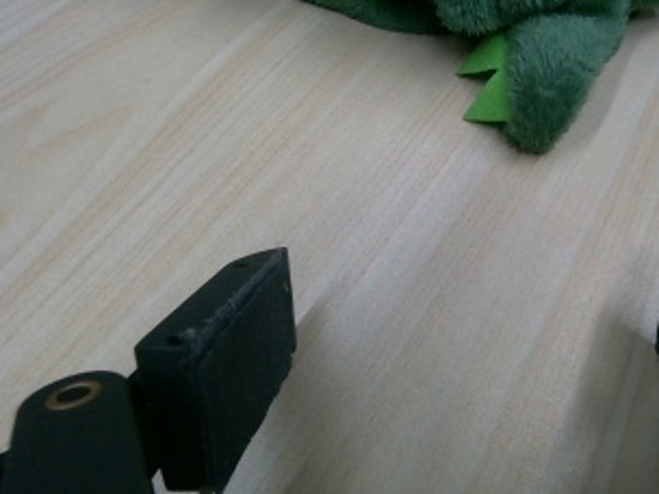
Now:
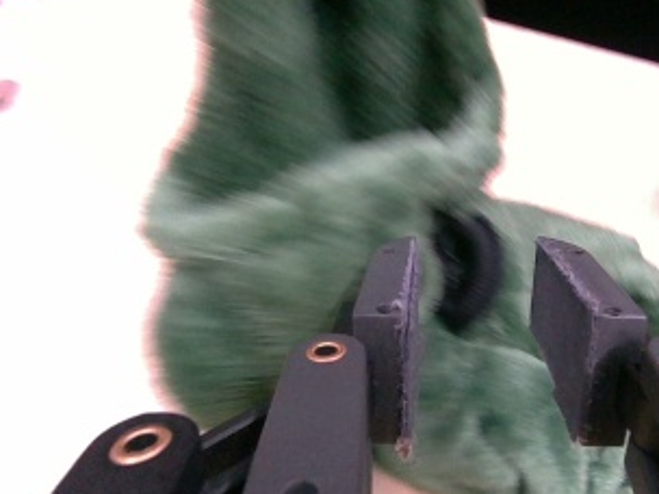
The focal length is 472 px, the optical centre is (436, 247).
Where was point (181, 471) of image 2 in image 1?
on the gripper
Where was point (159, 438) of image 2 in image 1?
on the gripper
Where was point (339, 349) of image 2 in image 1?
on the gripper
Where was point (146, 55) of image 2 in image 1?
out of view
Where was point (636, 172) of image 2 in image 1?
out of view
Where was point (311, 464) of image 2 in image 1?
on the gripper
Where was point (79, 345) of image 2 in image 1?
out of view
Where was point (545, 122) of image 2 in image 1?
out of view
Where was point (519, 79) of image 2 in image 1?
out of view
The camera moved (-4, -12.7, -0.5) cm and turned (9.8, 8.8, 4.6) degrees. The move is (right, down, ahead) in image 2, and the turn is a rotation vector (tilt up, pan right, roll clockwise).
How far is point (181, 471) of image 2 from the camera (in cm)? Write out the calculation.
Match in image 1: it moves with the camera, so can't triangulate
Depth by eye ≈ 5.0 cm
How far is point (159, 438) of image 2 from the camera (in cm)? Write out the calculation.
Match in image 1: it moves with the camera, so can't triangulate
Depth by eye ≈ 5.4 cm
